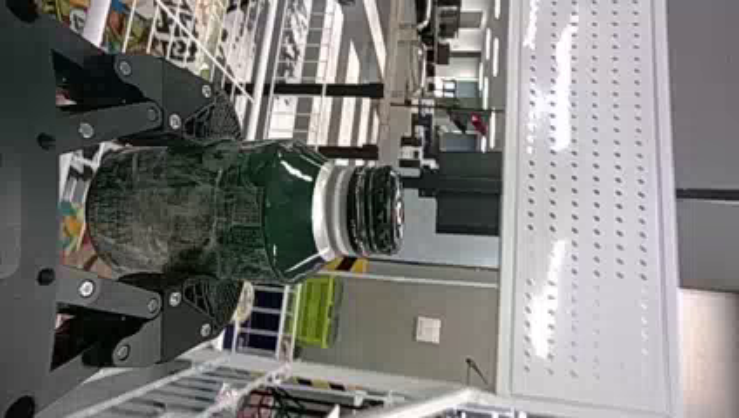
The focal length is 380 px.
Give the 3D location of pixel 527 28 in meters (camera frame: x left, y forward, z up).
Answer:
(-0.201, 0.496, 0.236)

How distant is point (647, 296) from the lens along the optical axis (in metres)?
0.42

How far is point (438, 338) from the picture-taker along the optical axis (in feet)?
6.62

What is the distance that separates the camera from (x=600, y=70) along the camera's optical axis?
474 millimetres

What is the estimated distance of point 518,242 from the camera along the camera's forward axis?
44.7cm

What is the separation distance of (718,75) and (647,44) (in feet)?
8.56

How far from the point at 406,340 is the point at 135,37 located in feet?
6.14

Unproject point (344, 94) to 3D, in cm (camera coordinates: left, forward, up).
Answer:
(14.9, 181.8, 54.1)

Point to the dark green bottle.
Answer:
(199,209)

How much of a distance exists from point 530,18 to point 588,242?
0.30 meters

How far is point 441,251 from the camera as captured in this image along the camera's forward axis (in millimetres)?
2160

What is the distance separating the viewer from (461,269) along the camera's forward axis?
2.10 m

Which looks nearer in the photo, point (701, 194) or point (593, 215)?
point (593, 215)

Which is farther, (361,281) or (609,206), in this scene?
(361,281)

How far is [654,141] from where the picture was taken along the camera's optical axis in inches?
17.72

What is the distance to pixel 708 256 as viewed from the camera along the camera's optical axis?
2076mm

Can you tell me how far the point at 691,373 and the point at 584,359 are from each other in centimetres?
201.1

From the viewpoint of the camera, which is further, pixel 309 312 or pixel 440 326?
pixel 440 326
